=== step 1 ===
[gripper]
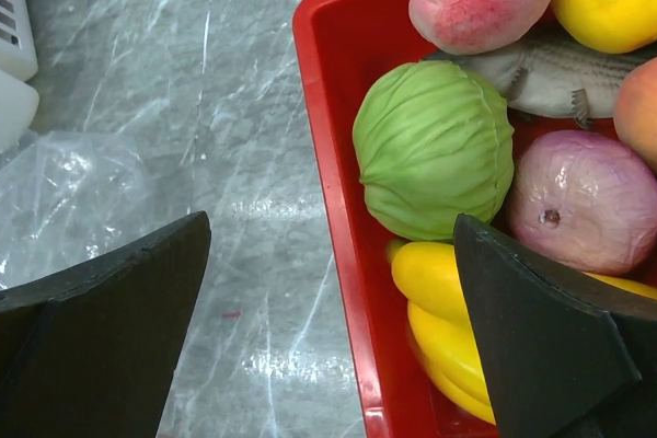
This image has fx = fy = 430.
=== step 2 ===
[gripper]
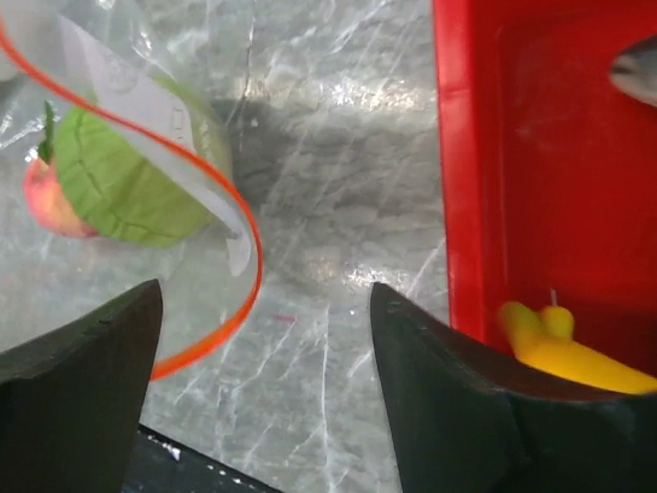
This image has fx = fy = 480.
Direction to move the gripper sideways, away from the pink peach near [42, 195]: right.
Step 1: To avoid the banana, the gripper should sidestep left.
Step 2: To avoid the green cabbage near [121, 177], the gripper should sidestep right.
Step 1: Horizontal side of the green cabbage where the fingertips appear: left
